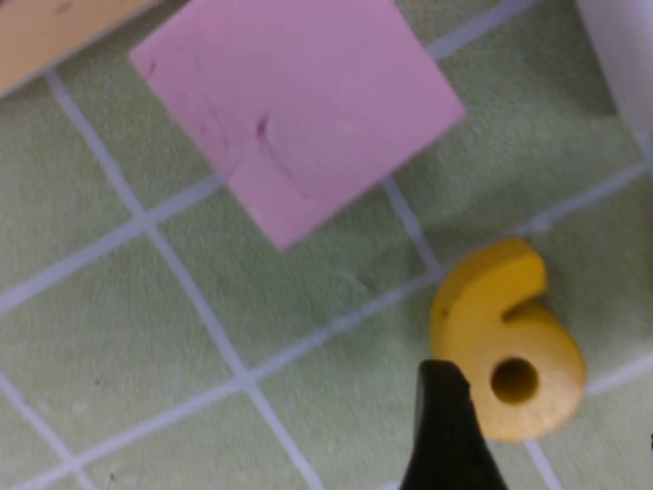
<question>Verify: the green mat at (153,337) has smaller depth from the camera than the spot at pixel (148,80).</question>
<answer>No</answer>
<question>camera to the pink block at (296,102) distance pls
Give it in cm.</question>
<answer>I'd estimate 9.3 centimetres.</answer>
<question>Depth estimate for the spot at pixel (153,475), please. Give it in cm.</question>
<answer>Estimated at 15.0 centimetres.</answer>
